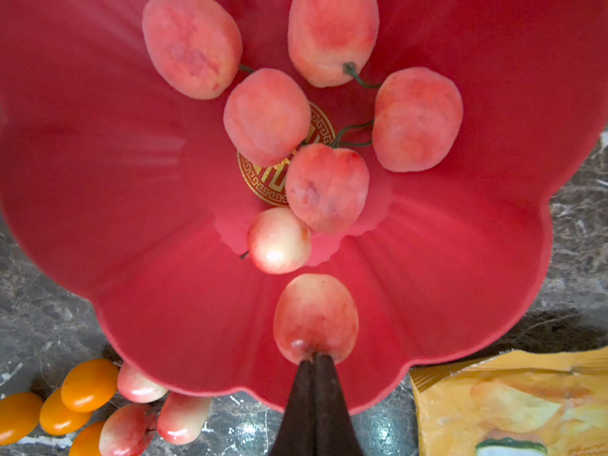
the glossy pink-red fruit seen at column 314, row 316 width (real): 3 centimeters
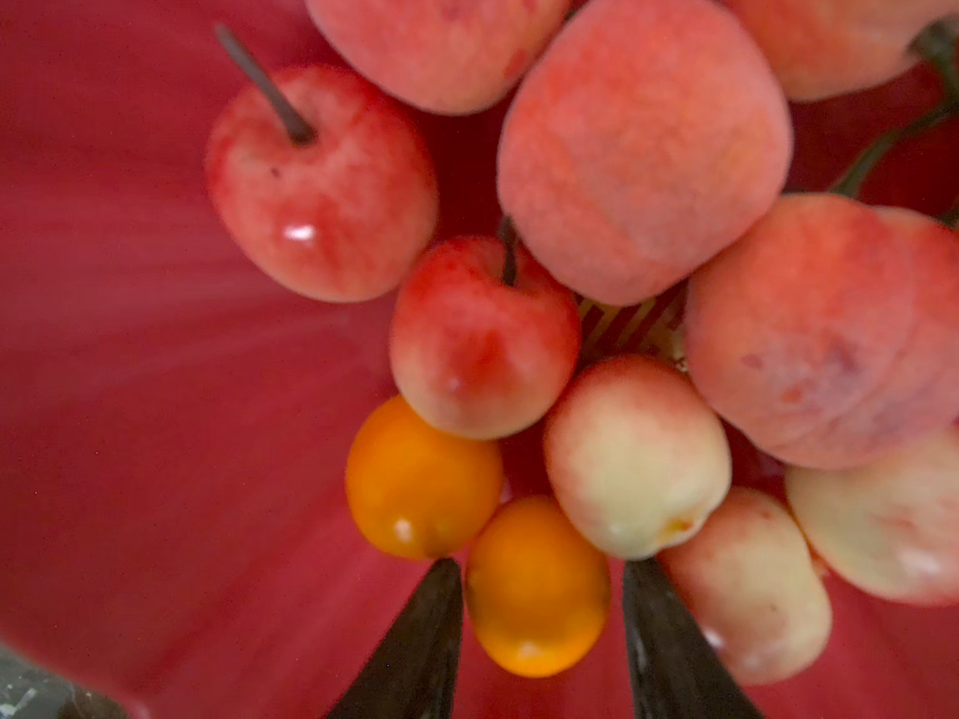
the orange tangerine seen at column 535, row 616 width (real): 3 centimeters
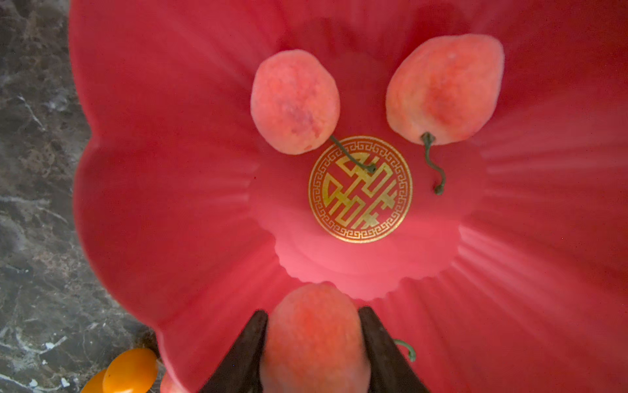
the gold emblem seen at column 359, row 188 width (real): 6 centimeters
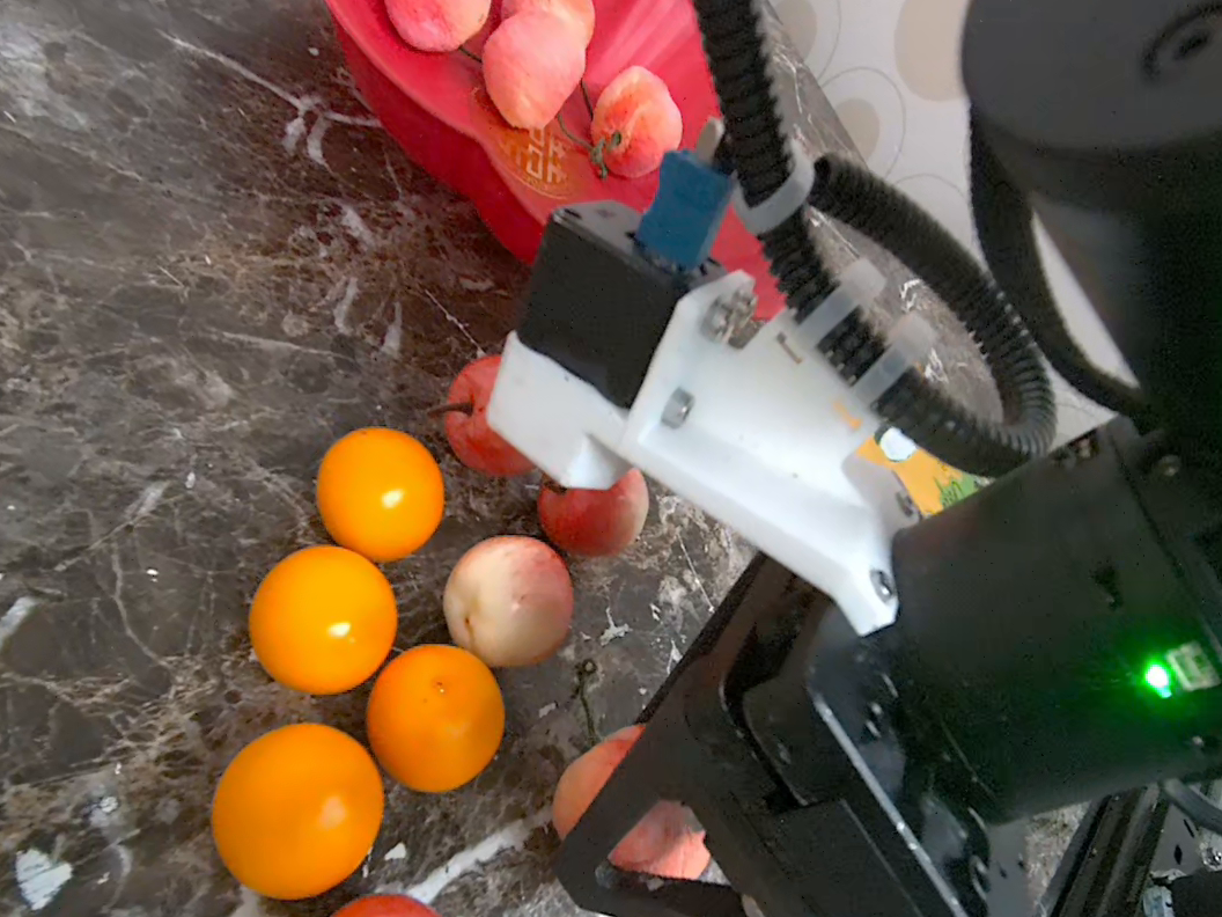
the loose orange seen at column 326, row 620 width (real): 3 centimeters
